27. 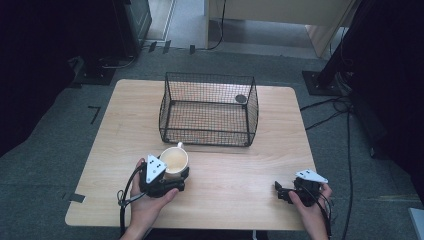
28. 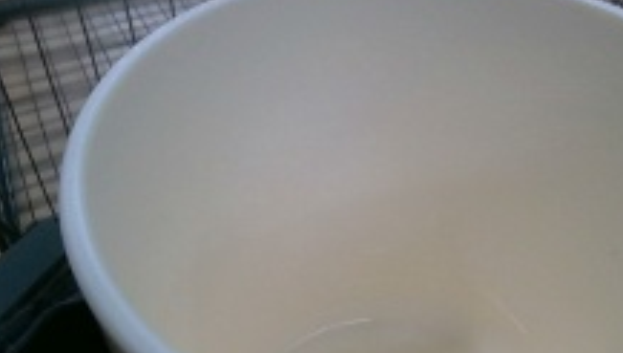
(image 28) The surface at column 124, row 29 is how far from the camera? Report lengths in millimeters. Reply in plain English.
The camera sees the surface at column 124, row 29 at a depth of 354 mm.
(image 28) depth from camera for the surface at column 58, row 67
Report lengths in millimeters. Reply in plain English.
In camera coordinates, the surface at column 58, row 67 has a depth of 331 mm.
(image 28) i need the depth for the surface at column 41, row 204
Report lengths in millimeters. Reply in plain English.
Looking through the camera, the surface at column 41, row 204 is about 255 mm away.
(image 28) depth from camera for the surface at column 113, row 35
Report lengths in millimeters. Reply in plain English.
The surface at column 113, row 35 has a depth from the camera of 353 mm.
